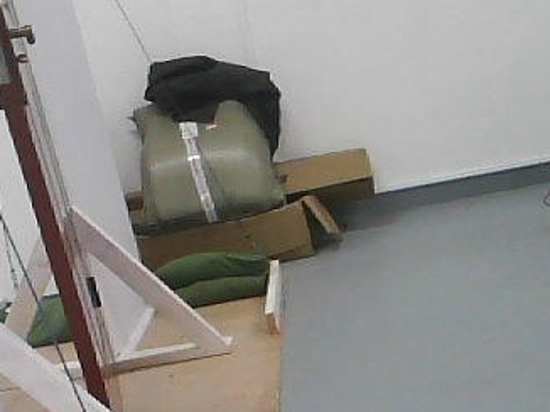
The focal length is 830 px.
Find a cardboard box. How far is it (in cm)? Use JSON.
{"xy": [333, 176], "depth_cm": 383.0}
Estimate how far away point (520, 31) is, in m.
3.838
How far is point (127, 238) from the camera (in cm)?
318.0
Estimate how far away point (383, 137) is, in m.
4.047
